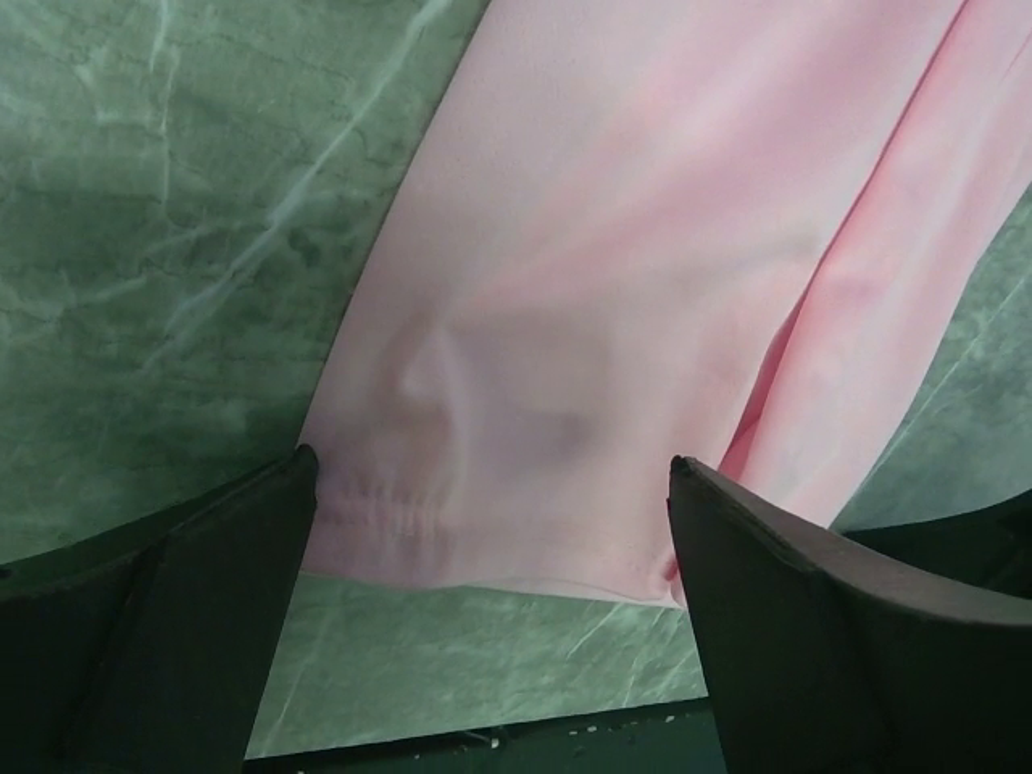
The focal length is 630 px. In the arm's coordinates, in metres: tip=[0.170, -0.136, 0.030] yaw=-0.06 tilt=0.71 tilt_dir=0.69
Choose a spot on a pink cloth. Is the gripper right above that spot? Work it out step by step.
Pink cloth: pixel (689, 226)
Going straight down, the gripper lands at: (446, 428)
Gap right in the image ≈ 0.079 m
Gap up in the image ≈ 0.046 m
Image right, in the arm's axes = (cos(yaw), sin(yaw)) = (cos(-0.06), sin(-0.06)) = (0.998, -0.060)
Image up, in the arm's axes = (-sin(yaw), cos(yaw)) = (0.060, 0.998)
Move = gap right · image right + gap up · image up = 0.079 · (0.998, -0.060) + 0.046 · (0.060, 0.998) = (0.082, 0.041) m
Goal = tip + move = (0.170, -0.136) + (0.082, 0.041) = (0.252, -0.095) m
Length of the move = √(0.082² + 0.041²) = 0.092 m
Lined up (within 0.02 m)? 0.092 ≥ 0.02, so no
